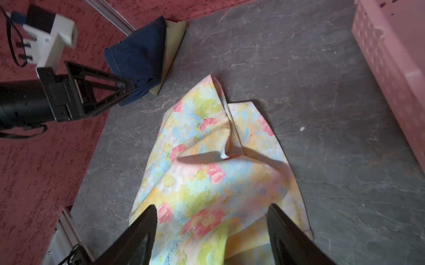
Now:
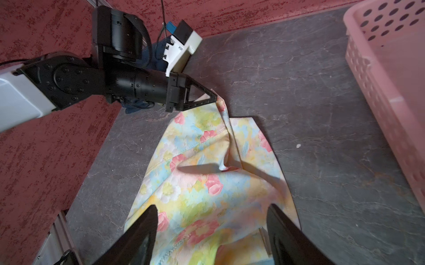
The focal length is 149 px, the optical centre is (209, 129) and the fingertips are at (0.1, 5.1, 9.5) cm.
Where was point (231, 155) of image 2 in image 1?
[232, 142]
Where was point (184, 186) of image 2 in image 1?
[186, 177]
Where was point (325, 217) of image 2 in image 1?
[330, 199]
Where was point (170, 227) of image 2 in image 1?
[174, 217]
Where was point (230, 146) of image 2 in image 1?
[231, 133]
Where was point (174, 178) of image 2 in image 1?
[175, 169]
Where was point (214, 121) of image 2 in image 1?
[213, 108]
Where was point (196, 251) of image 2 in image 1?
[204, 243]
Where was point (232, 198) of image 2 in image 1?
[236, 185]
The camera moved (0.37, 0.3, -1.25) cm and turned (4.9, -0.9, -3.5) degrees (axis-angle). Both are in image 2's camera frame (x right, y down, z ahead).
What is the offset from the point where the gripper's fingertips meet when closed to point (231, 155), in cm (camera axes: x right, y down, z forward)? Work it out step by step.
Match in image 1: (232, 142)
Lens distortion: small
Corrected for the turn = (232, 142) rotated by (-4.9, 0.9, 3.5) degrees = (233, 156)
Shift in x = 233 − 231 = 2 px, too small to triangulate
Depth ≈ 29.5 cm
Right of the camera ≈ 4.4 cm
Down from the camera ≈ 4.7 cm
Offset = (right, down, depth) − fingertips = (4.4, 4.7, 29.5) − (0.1, 5.1, 9.5) = (4.3, -0.4, 20.0) cm
Would the fingertips close on that exact spot? no
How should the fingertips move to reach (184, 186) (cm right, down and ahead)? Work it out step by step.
Match in image 1: (186, 177)
Lens distortion: small
Corrected for the turn = (186, 177) rotated by (-4.9, 0.9, 3.5) degrees = (184, 190)
Shift in y = 190 − 186 = 4 px, too small to triangulate
Depth ≈ 25.6 cm
Right of the camera ≈ -4.3 cm
Down from the camera ≈ 9.2 cm
Offset = (right, down, depth) − fingertips = (-4.3, 9.2, 25.6) − (0.1, 5.1, 9.5) = (-4.4, 4.1, 16.1) cm
Would the fingertips close on that exact spot? no
